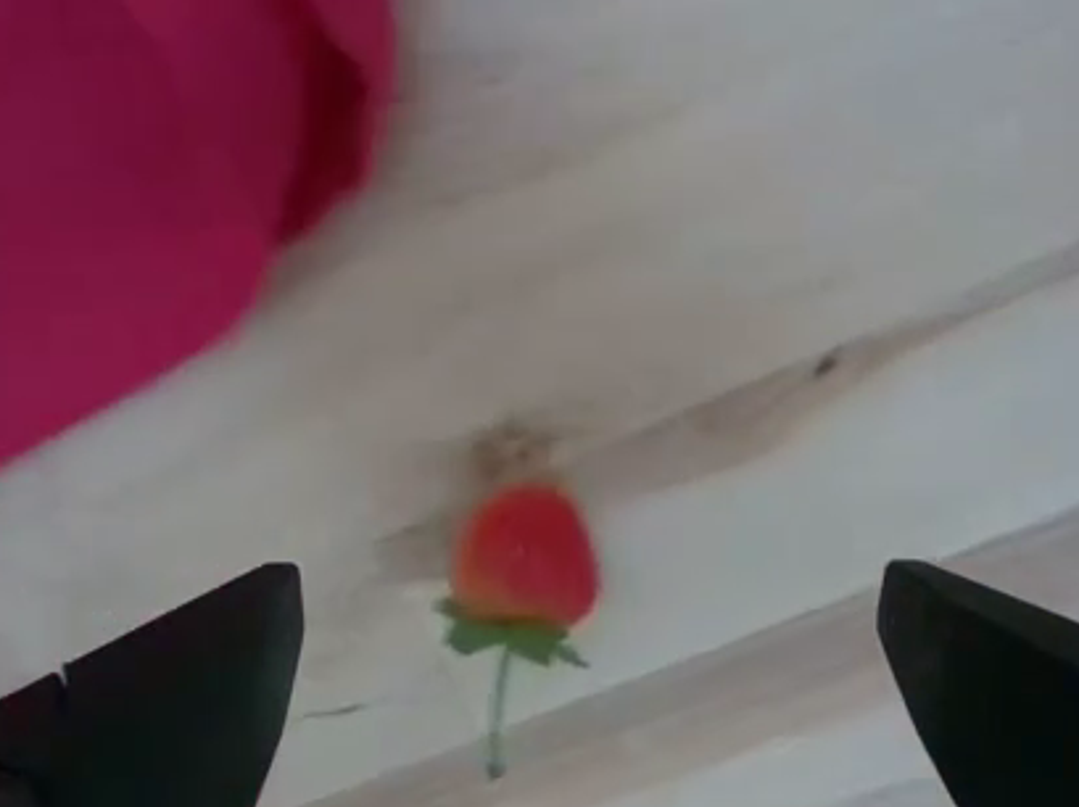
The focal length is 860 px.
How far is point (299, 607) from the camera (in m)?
0.109
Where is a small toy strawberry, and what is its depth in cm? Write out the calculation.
Position in the image: (523, 573)
Edge pixels: (451, 648), (595, 603)
Span in pixels = √((595 − 451)² + (648 − 603)²) = 151 px
Physical span ≈ 2.6 cm
Distance from the camera = focal length × physical span ÷ span in pixels = 860 × 2.6 ÷ 151 = 14.8 cm
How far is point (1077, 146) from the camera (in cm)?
13.6
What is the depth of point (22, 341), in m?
0.135
